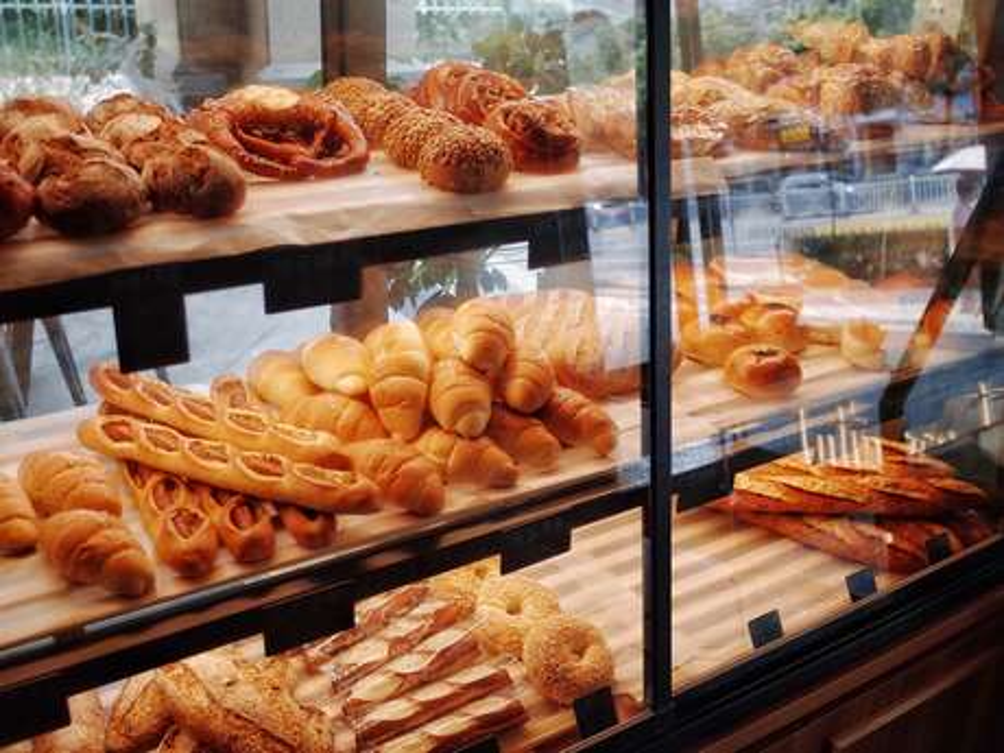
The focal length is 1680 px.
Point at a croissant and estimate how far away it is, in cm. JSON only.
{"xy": [400, 376], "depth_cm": 174.1}
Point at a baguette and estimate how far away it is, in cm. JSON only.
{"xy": [228, 465], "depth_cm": 161.7}
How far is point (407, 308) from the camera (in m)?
1.828
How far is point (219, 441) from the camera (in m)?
1.652
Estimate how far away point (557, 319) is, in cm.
191.6
